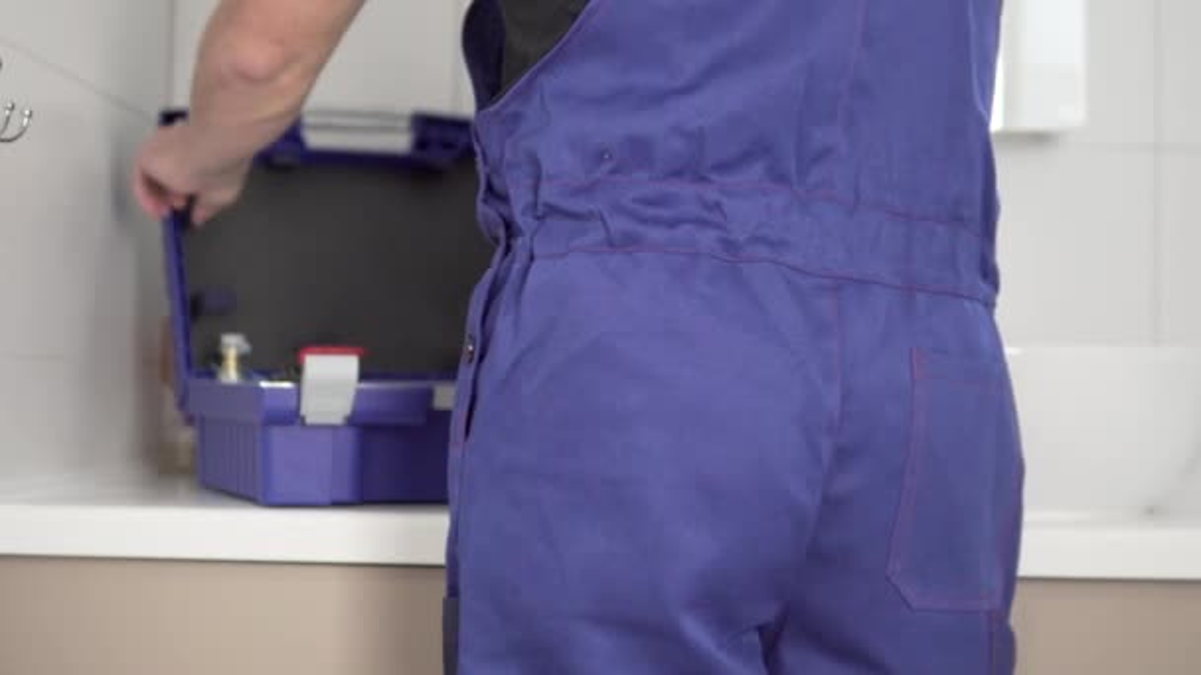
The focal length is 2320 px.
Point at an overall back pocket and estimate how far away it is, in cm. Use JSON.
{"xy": [959, 488], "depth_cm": 162.2}
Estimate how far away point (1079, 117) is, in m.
2.637
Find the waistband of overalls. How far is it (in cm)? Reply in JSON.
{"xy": [745, 229], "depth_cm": 156.5}
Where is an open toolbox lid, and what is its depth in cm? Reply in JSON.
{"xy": [332, 257], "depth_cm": 250.8}
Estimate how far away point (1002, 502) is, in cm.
168.8
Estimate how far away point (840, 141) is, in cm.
160.3
